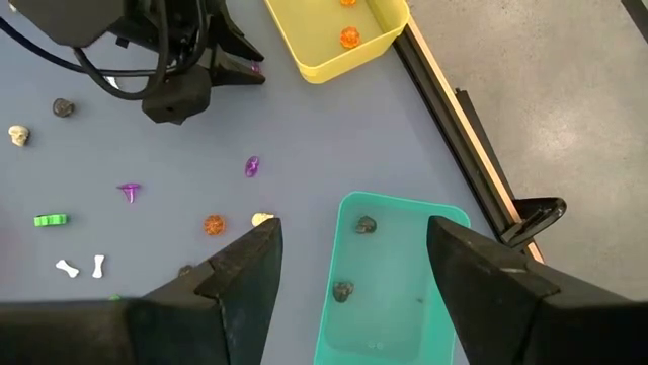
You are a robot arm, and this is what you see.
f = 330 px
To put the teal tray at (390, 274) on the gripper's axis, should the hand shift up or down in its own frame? down
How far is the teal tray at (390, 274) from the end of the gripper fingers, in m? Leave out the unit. 0.286
